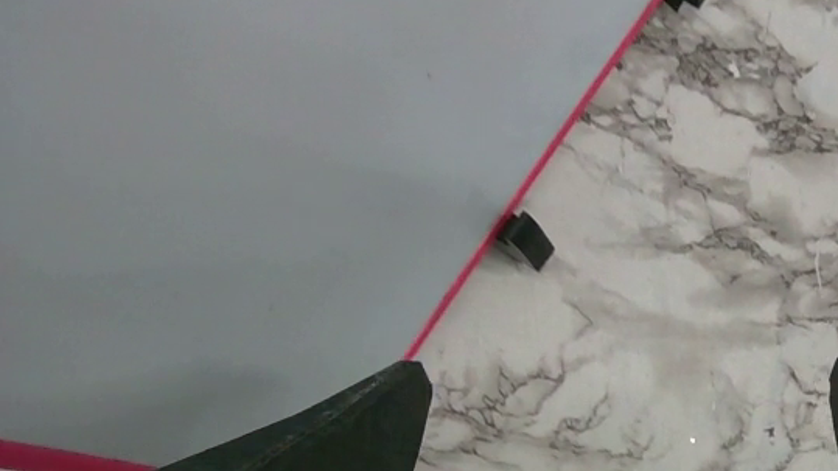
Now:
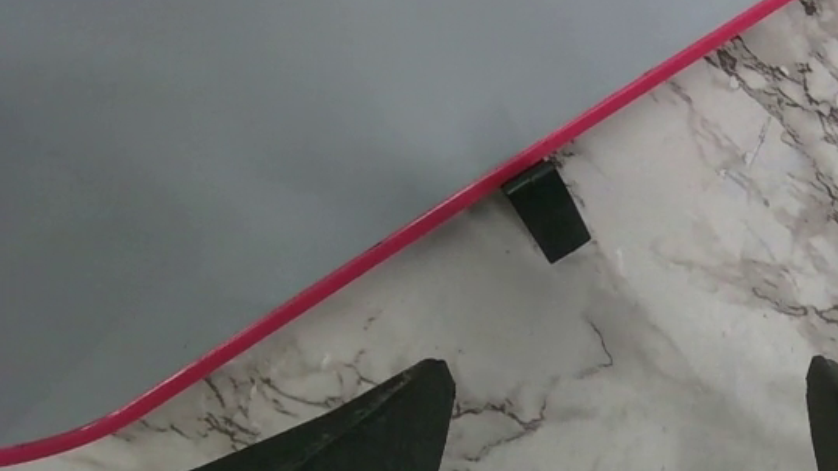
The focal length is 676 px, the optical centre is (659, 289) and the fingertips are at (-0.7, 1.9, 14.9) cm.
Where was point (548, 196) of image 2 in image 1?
[528, 231]
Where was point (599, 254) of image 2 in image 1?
[557, 259]
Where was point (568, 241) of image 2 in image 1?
[543, 255]
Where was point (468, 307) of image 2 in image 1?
[495, 321]
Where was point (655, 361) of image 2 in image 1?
[615, 311]
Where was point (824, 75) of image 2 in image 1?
[643, 101]
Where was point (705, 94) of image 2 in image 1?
[579, 140]
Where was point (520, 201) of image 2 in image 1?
[513, 241]
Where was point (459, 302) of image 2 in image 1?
[487, 321]
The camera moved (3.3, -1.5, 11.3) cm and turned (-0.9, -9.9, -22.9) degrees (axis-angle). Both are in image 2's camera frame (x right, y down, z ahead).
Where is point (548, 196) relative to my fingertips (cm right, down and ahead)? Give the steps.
Same point in image 1: (528, 231)
Lens distortion: small
Corrected for the turn = (528, 231) rotated by (0.9, 9.9, 22.9) degrees = (678, 199)
Parallax in x = 678 − 548 = 130 px
Pixels from centre = 678 − 659 = 19 px
Depth = (focal length × move right − pixels from centre × move ahead) ÷ parallax = (676 × 3.3 − 19 × 11.3) ÷ 130 = (2230.8 − 214.7) ÷ 130 = 2016.1 ÷ 130 = 15.5 cm
Right of the camera = (x − centre x) × depth ÷ focal length = (548 − 659) × 15.5 ÷ 676 = -2.5 cm
Down from the camera = (y − centre y) × depth ÷ focal length = (196 − 289) × 15.5 ÷ 676 = -2.1 cm
Offset = (right, down, depth) − fingertips = (-2.5, -2.1, 15.5) − (-0.7, 1.9, 14.9) = (-1.8, -4.0, 0.6) cm
Between the fingers? no
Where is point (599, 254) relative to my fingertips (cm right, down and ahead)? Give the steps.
Same point in image 1: (557, 259)
Lens distortion: small
Corrected for the turn = (557, 259) rotated by (0.9, 9.9, 22.9) degrees = (693, 235)
Parallax in x = 693 − 599 = 94 px
Pixels from centre = 693 − 659 = 34 px
Depth = (focal length × move right − pixels from centre × move ahead) ÷ parallax = (676 × 3.3 − 34 × 11.3) ÷ 94 = (2230.8 − 384.2) ÷ 94 = 1846.6 ÷ 94 = 19.6 cm
Right of the camera = (x − centre x) × depth ÷ focal length = (599 − 659) × 19.6 ÷ 676 = -1.7 cm
Down from the camera = (y − centre y) × depth ÷ focal length = (254 − 289) × 19.6 ÷ 676 = -1.0 cm
Offset = (right, down, depth) − fingertips = (-1.7, -1.0, 19.6) − (-0.7, 1.9, 14.9) = (-1.0, -2.9, 4.7) cm
Between the fingers? no
